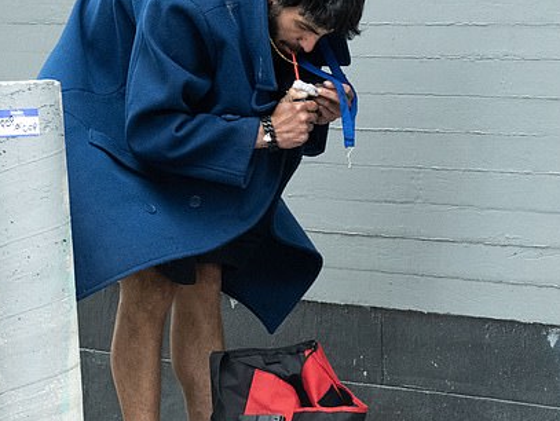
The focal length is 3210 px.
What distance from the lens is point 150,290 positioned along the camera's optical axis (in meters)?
9.85

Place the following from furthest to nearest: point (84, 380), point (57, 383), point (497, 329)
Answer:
point (84, 380)
point (497, 329)
point (57, 383)

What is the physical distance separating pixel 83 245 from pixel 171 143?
494 mm

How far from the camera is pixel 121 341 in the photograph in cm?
990

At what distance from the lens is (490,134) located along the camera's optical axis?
34.1 ft

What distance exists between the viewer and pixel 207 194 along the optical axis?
976 centimetres

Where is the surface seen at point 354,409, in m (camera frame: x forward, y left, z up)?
(9.66, -0.22, -0.60)

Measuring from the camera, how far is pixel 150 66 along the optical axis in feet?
30.5

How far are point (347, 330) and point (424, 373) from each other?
1.62 feet

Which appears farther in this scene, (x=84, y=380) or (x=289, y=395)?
(x=84, y=380)

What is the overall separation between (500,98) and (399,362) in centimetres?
120

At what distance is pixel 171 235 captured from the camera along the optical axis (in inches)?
377

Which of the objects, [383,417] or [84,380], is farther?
[84,380]

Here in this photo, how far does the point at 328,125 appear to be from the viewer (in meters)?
10.2

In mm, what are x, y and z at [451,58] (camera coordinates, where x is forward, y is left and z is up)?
(10543, -563, 498)

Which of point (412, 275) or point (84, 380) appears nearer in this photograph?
point (412, 275)

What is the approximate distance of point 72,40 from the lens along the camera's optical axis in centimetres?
1003

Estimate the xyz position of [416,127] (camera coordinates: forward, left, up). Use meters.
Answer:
(10.73, -0.45, 0.28)

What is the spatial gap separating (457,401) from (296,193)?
117 cm

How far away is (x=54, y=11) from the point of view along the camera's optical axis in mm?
12854

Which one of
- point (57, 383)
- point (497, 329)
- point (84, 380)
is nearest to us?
point (57, 383)

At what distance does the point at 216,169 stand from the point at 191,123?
6.8 inches

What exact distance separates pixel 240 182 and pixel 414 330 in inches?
66.2
